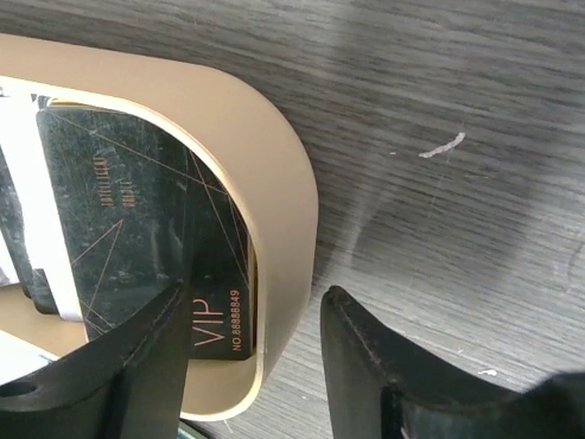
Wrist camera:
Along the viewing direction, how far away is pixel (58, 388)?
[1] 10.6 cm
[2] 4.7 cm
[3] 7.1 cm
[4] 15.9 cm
3
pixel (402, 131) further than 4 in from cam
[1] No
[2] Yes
2
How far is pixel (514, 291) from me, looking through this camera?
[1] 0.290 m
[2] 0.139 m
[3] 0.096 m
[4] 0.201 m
2
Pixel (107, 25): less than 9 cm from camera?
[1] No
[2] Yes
1
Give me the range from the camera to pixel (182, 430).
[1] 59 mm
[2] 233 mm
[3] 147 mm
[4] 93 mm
2
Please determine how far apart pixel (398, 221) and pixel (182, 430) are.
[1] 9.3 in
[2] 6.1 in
2
